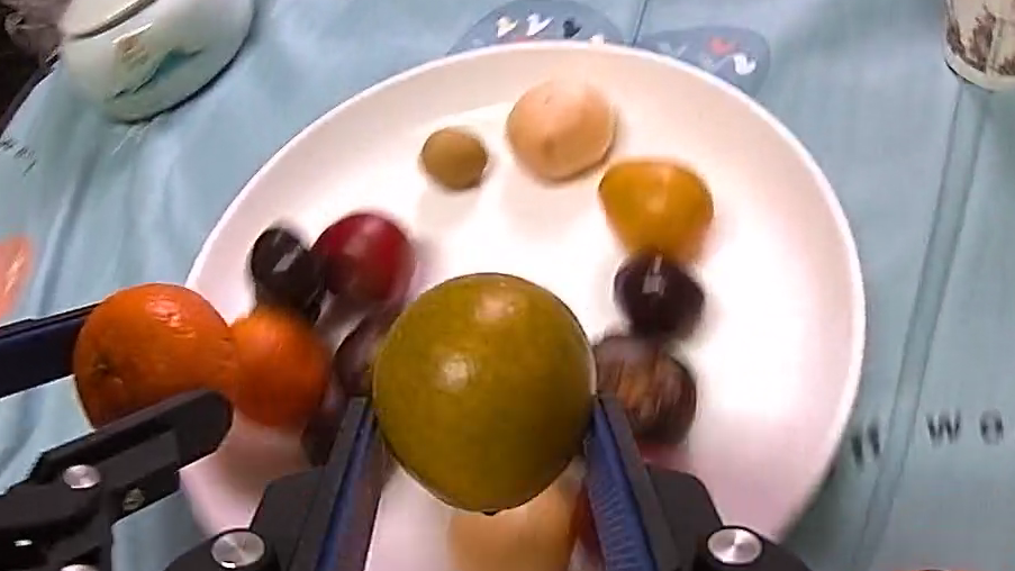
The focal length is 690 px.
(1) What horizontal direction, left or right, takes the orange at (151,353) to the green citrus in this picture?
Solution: right
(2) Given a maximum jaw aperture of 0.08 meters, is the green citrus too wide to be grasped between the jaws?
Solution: Nope.
